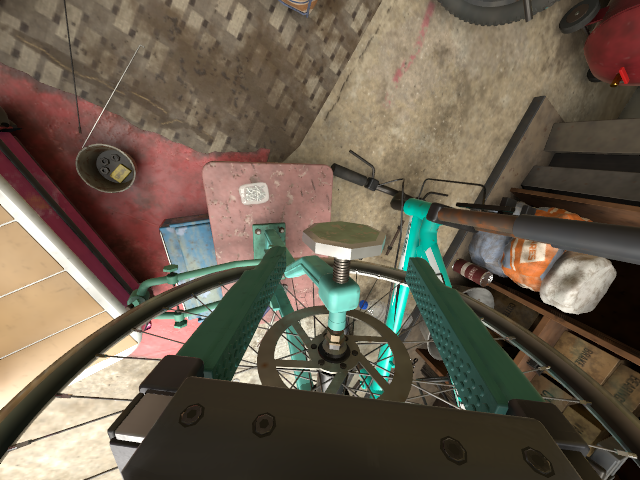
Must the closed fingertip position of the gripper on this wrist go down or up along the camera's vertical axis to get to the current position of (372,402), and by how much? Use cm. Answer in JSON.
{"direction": "down", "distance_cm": 2.1}

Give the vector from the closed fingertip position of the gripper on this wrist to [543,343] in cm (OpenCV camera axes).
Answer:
(28.2, 12.3, 16.3)

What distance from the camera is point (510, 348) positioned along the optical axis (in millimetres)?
1095

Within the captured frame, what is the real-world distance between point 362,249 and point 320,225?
2.28 inches

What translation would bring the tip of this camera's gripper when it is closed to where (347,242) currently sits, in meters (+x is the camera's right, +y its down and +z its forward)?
(0.004, -0.014, 0.026)

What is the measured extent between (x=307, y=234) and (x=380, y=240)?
0.060m

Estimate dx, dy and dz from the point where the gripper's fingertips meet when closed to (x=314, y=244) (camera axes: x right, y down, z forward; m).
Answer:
(-0.022, -0.012, 0.026)

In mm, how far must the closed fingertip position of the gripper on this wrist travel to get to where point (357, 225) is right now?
78

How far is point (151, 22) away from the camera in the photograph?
18.49 inches

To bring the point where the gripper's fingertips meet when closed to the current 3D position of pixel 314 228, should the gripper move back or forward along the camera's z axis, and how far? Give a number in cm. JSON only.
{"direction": "forward", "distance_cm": 5.3}

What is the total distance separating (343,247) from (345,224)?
0.194 feet

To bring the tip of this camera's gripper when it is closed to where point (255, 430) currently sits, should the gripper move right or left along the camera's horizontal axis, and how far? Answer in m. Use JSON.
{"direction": "left", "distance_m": 0.030}

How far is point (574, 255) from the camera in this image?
0.714 meters

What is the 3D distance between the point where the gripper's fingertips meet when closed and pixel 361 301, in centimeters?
76.6

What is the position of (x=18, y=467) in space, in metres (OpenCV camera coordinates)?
(-0.822, 0.621, 0.671)

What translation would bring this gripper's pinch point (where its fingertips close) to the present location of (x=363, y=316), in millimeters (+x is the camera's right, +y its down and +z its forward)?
(39, 84, 152)

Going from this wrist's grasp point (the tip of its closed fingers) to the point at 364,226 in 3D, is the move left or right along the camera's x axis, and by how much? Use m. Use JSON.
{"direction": "right", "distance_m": 0.025}

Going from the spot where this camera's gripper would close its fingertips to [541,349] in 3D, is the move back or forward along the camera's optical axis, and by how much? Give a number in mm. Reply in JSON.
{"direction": "forward", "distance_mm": 158}

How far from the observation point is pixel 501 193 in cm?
94.5

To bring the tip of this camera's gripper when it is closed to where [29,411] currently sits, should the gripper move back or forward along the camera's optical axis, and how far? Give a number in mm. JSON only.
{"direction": "forward", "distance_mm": 55}
